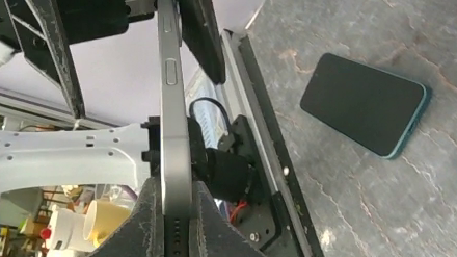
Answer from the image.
- Let me know the depth of the phone. [cm]
= 37.7
- Is the breadth of the phone smaller than 4 cm?
= No
